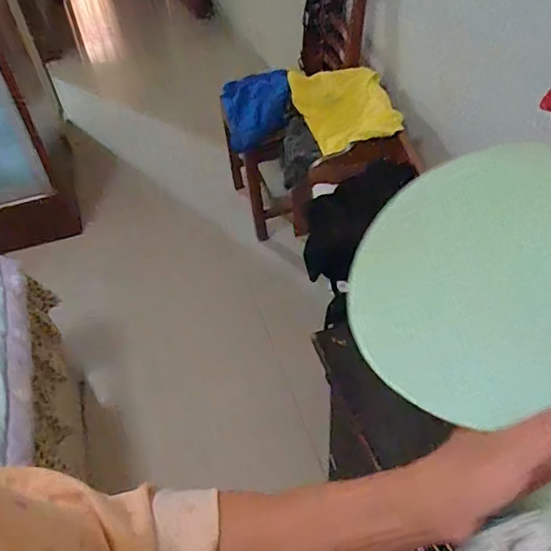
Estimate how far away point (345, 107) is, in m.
1.405
